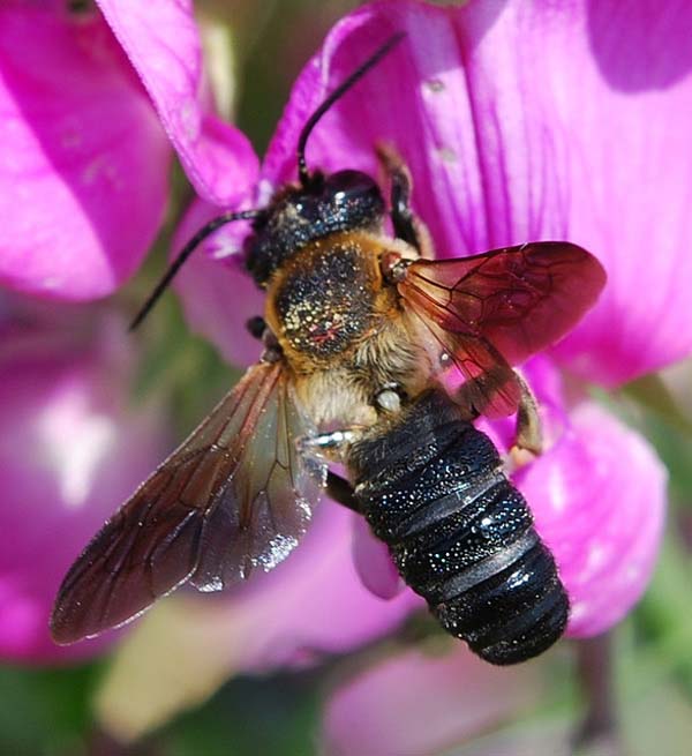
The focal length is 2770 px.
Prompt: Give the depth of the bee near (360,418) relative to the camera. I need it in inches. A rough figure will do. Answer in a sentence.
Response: The bee near (360,418) lies at roughly 5 in from the camera.

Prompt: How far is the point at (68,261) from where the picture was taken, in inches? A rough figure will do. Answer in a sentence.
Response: The estimated depth of the point at (68,261) from the camera is 5 in.

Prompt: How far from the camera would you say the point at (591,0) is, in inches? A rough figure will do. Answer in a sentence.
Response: The distance from the camera to the point at (591,0) is 4 in.

